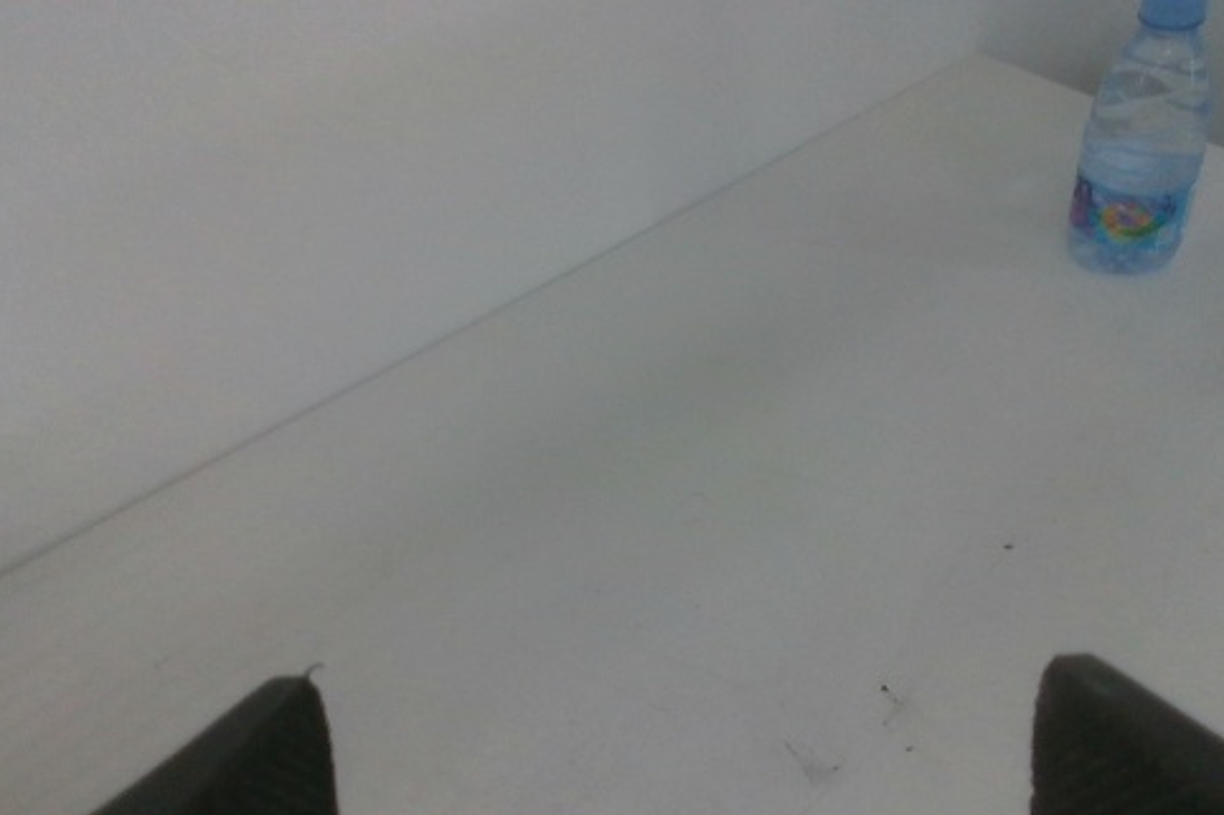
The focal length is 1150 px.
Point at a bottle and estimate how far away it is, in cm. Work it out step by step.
Location: (1154, 102)
Endpoints: (1087, 125), (1205, 145)
Size in the image = sqrt((1205 - 1087)**2 + (145 - 125)**2) = 120 px
Physical size ~ 6.2 cm
Depth = focal length * physical size / size in the image = 1150 * 6.2 / 120 = 59.4 cm
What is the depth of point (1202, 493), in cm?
55.9
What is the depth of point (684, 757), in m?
0.495
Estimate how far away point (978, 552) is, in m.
0.551
